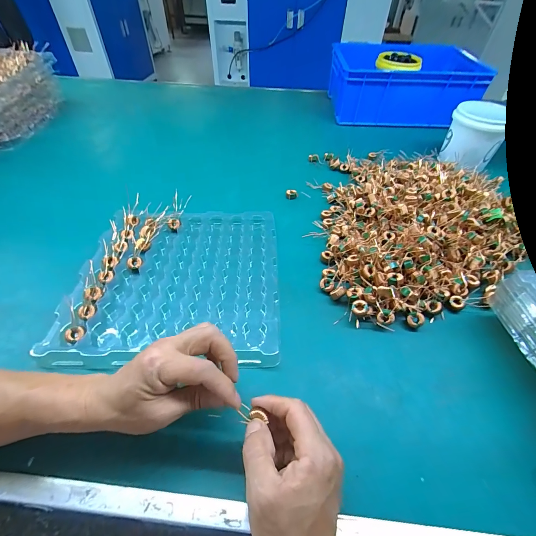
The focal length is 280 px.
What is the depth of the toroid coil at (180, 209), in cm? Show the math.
Edges: (189, 195), (176, 232)
Real size ≈ 7.1 cm
Size in the image = √((189 − 176)² + (232 − 195)²) = 39 px
Distance = focal length × real size ÷ size in the image = 280 × 7.1 ÷ 39 = 51.0 cm
